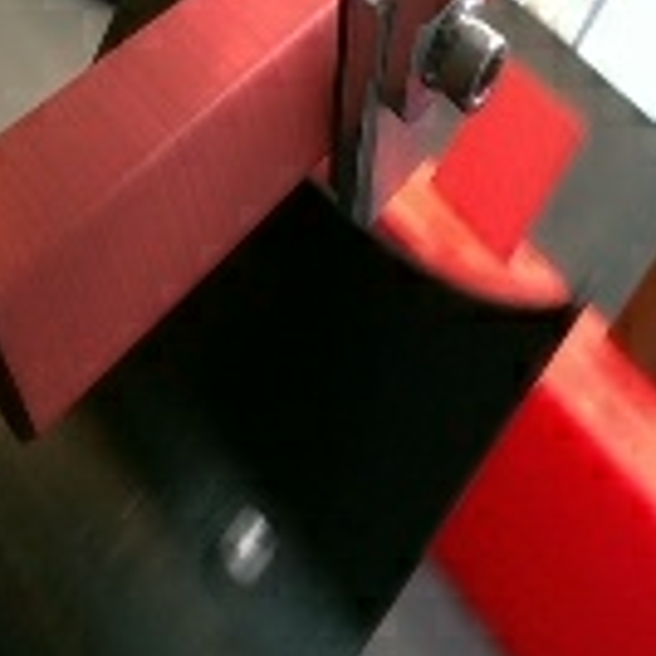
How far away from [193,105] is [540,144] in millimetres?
230

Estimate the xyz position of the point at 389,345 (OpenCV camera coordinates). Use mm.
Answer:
(12, 2, 157)

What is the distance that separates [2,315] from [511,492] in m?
0.155

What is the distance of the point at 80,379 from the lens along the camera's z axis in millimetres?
105

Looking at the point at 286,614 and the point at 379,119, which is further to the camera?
the point at 286,614

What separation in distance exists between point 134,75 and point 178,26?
0.033 feet

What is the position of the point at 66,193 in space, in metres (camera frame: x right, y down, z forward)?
(-0.034, -0.013, 0.096)

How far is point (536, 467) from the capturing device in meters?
0.210

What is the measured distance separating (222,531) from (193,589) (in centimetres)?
1.7

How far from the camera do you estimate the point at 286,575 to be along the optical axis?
15.6cm

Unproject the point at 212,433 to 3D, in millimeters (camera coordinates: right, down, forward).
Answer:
(-26, 17, 170)

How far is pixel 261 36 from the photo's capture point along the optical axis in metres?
0.113

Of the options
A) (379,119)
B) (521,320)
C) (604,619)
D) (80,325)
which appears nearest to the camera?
(80,325)

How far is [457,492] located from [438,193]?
0.185 meters

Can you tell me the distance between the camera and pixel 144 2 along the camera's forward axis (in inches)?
7.10

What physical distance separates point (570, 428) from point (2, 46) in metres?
0.210

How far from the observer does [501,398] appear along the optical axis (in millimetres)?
148

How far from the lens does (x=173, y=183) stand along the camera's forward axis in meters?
0.105

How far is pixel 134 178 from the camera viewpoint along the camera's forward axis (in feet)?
0.327

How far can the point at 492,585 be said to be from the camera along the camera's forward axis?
0.708 ft

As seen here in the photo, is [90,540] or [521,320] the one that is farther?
[521,320]

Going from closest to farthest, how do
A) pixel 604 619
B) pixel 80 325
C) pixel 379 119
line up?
pixel 80 325
pixel 379 119
pixel 604 619

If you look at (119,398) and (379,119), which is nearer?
(379,119)
